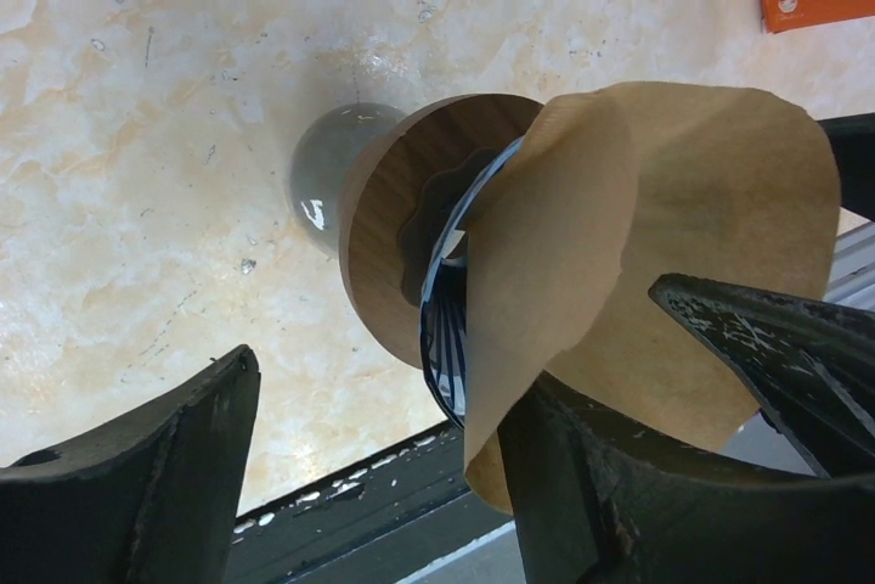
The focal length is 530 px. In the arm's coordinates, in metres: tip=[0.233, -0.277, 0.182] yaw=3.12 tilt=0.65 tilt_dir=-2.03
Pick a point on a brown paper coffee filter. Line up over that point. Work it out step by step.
Brown paper coffee filter: pixel (667, 177)
Where the gripper would land: (285, 245)
Error right in the picture ≈ 0.065 m
Error up in the picture ≈ 0.051 m
Picture right, in the arm's axes = (cos(yaw), sin(yaw)) = (cos(3.12), sin(3.12)) = (-1.000, 0.022)
Picture up, in the arm's axes = (-sin(yaw), cos(yaw)) = (-0.022, -1.000)
Move = error right × picture right + error up × picture up = 0.065 × (-1.000, 0.022) + 0.051 × (-0.022, -1.000) = (-0.066, -0.050) m
Target = tip + move = (0.233, -0.277) + (-0.066, -0.050) = (0.167, -0.327) m
Distance to move = √((-0.066)² + (-0.050)²) = 0.083 m
Lined up before moving (within 0.02 m)? 0.083 ≥ 0.02, so no
